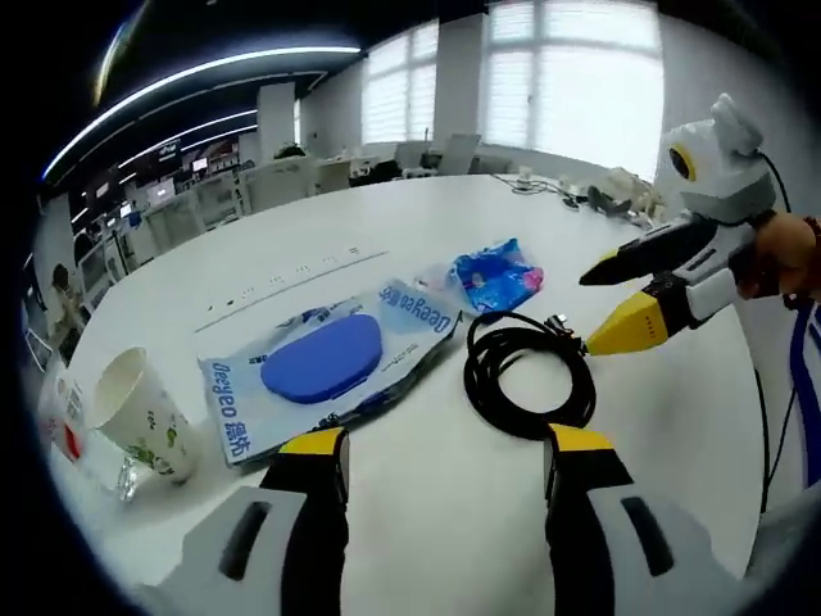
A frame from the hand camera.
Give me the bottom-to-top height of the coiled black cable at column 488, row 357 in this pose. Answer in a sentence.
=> The coiled black cable at column 488, row 357 stands 1.5 cm high.
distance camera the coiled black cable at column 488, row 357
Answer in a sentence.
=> Relative to the camera, the coiled black cable at column 488, row 357 sits at a depth of 20.9 cm.
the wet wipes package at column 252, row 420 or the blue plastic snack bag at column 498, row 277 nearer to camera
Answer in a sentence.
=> Looking at the wet wipes package at column 252, row 420 and the blue plastic snack bag at column 498, row 277, what sits nearer the lens is the wet wipes package.
